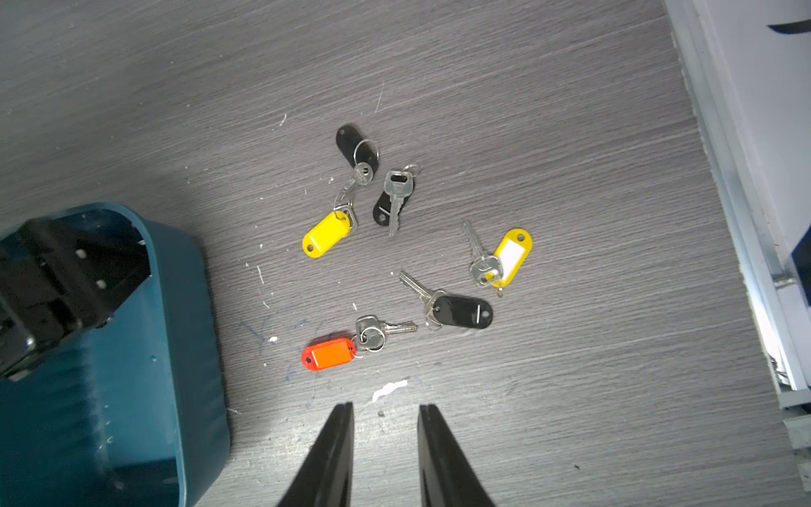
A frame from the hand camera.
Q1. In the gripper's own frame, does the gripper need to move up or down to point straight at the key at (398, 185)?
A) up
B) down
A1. A

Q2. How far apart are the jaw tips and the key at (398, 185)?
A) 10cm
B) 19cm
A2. B

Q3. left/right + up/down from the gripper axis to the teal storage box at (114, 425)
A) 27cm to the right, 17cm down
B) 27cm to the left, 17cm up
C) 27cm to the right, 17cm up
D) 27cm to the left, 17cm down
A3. D

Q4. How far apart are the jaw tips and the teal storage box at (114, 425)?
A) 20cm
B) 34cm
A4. B

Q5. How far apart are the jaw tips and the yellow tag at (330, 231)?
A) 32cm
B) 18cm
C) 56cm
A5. B

